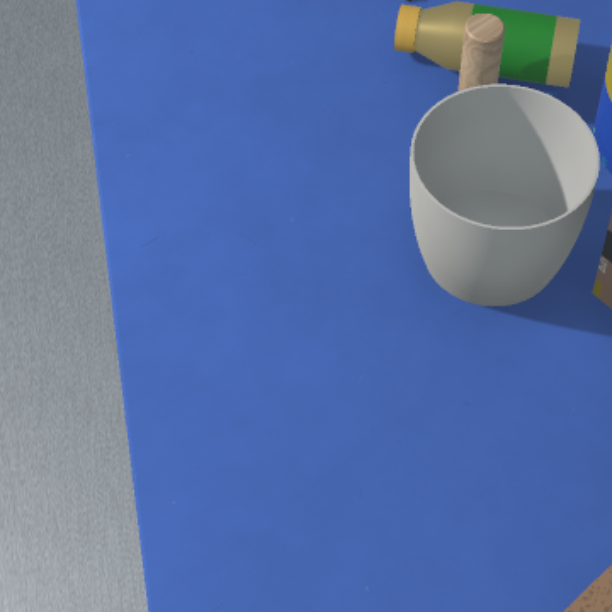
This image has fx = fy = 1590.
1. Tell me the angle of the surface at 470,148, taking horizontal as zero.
82 degrees
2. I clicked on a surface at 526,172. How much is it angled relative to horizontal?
79 degrees
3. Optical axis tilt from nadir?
34 degrees
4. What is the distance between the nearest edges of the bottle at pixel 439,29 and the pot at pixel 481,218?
8 centimeters
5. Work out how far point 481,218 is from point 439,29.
13 centimeters
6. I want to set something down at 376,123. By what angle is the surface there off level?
0 degrees
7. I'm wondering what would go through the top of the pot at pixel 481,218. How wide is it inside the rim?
10 centimeters
